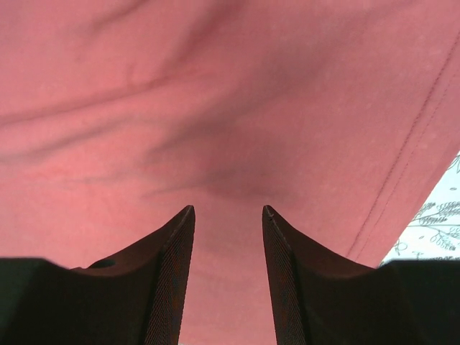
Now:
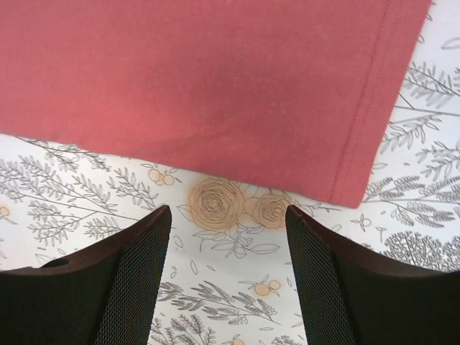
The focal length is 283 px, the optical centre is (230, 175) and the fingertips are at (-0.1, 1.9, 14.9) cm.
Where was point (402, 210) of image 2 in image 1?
[443, 235]
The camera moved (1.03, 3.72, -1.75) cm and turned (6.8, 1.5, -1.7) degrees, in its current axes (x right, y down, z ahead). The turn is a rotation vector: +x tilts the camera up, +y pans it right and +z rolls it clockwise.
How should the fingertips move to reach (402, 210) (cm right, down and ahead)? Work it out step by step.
Match in image 1: (443, 235)
Lens distortion: small
Corrected for the turn = (443, 235) rotated by (-6.8, -1.5, 1.7) degrees = (436, 276)
Disparity in y = 276 - 210 = 66 px
Pixels from centre = 276 - 175 = 101 px
Depth = (focal length * move down - pixels from centre * move ahead) / disparity = (283 * 3.72 - 101 * (-1.75)) / 66 = (1052.76 - (-176.75)) / 66 = 1229.51 / 66 = 18.6 cm
Right of the camera = (x - centre x) * depth / focal length = (402 - 230) * 18.6 / 283 = 11.3 cm
Down from the camera = (y - centre y) * depth / focal length = (210 - 175) * 18.6 / 283 = 2.3 cm
From the fingertips = (right, down, depth) - fingertips = (11.3, 2.3, 18.6) - (-0.1, 1.9, 14.9) = (11.4, 0.4, 3.7) cm
Would closing now pinch that exact spot? no
